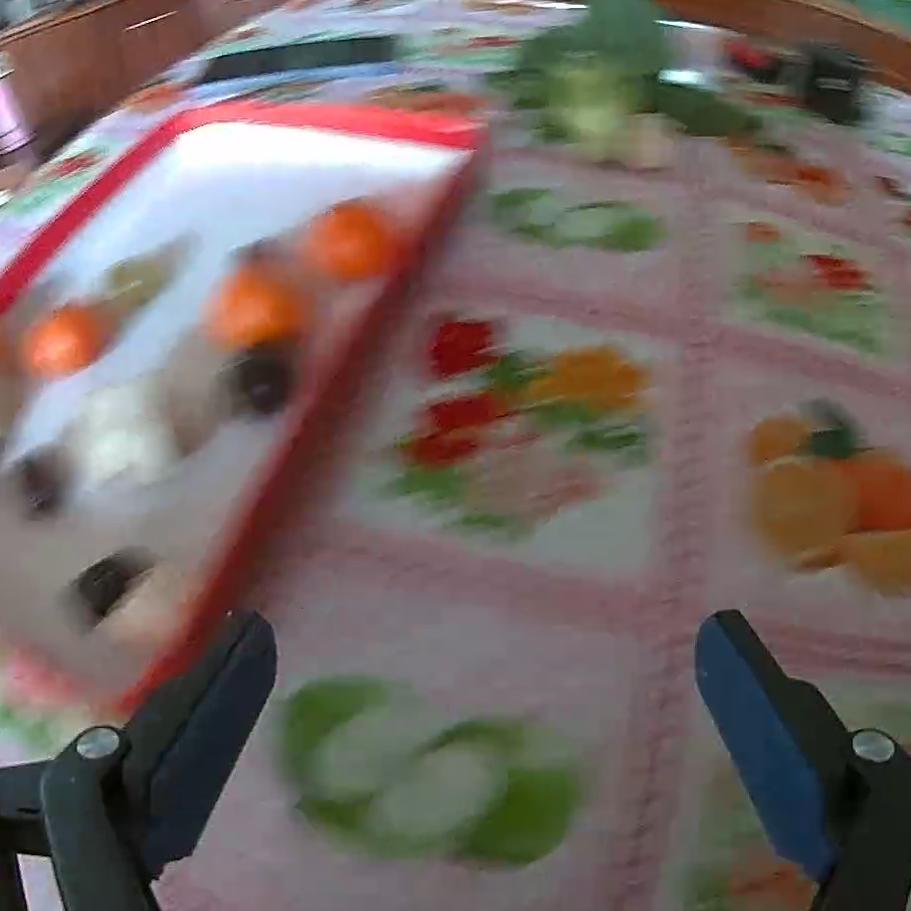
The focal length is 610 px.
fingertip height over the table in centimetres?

4.4

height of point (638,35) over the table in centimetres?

4.3

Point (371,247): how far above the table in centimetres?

2.0

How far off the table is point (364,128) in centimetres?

1.8

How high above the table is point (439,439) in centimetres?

0.0

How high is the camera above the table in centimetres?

17.2

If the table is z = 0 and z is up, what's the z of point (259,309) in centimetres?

2.4

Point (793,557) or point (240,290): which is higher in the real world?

point (240,290)

